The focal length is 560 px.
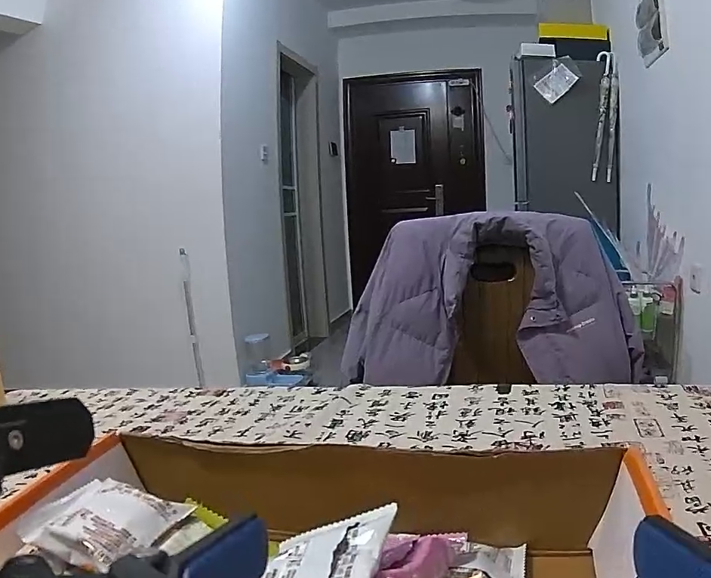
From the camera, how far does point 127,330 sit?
293.9 centimetres

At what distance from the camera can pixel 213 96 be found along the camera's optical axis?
268.2cm

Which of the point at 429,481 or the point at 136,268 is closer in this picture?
the point at 429,481

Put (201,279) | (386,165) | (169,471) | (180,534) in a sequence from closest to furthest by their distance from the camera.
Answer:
(180,534), (169,471), (201,279), (386,165)

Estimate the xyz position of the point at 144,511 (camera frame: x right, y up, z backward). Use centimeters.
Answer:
(-10.0, -9.6, -23.1)

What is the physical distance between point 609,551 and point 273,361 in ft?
9.993

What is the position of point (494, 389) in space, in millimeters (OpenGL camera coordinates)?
(149, -107, -587)

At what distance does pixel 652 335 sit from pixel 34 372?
11.105 feet

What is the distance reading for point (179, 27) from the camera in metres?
2.671

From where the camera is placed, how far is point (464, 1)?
4.116 m

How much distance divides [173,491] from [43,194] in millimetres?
3233

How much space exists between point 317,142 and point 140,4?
1817mm

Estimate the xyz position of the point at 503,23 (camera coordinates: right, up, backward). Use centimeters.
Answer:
(112.5, 227.2, -424.3)

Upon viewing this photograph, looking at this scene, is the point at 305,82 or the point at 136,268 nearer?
the point at 136,268

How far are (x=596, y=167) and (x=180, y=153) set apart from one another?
2156 millimetres

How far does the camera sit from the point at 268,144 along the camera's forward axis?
3.338m

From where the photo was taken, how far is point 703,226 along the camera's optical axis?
4.986 ft

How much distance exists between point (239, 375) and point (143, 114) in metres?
1.488

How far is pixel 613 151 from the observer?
2.708 metres

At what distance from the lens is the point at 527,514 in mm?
280

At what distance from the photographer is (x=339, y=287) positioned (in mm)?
4682

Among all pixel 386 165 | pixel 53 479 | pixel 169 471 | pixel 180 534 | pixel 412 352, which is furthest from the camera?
pixel 386 165
